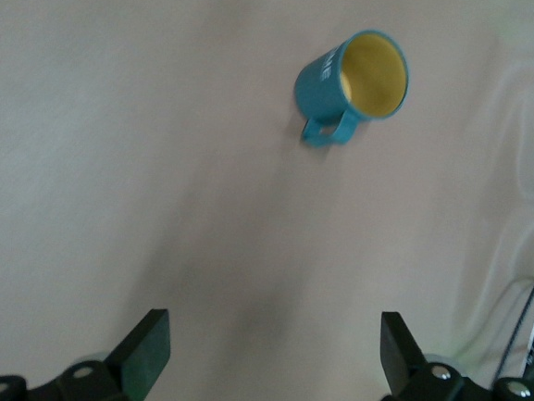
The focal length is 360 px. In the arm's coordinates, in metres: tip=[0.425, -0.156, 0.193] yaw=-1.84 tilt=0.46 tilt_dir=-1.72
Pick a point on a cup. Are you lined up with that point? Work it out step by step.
Cup: pixel (353, 85)
Spot straight below the gripper: (196, 242)
Offset right in the image ≈ 0.165 m
Offset up in the image ≈ 0.159 m
Image right, in the arm's axes = (cos(yaw), sin(yaw)) = (cos(-1.84), sin(-1.84)) = (-0.266, -0.964)
Image up, in the arm's axes = (-sin(yaw), cos(yaw)) = (0.964, -0.266)
Move = offset right × image right + offset up × image up = 0.165 × (-0.266, -0.964) + 0.159 × (0.964, -0.266) = (0.109, -0.201) m
Target = tip + move = (0.425, -0.156) + (0.109, -0.201) = (0.534, -0.357) m
Length of the move = √(0.109² + (-0.201)²) = 0.229 m
Lined up (within 0.02 m)? 0.229 ≥ 0.02, so no
